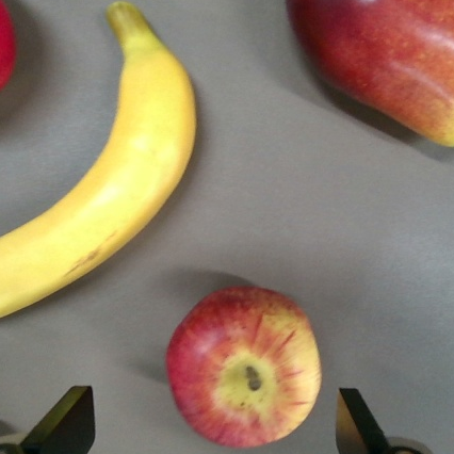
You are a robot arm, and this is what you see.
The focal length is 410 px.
**How far is the banana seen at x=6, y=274 displaced sideways from the gripper fingers?
A) right by 100 mm
B) left by 100 mm**
B

**Is it an upward or downward move in the gripper's image to point at the banana?
A) up
B) down**
A

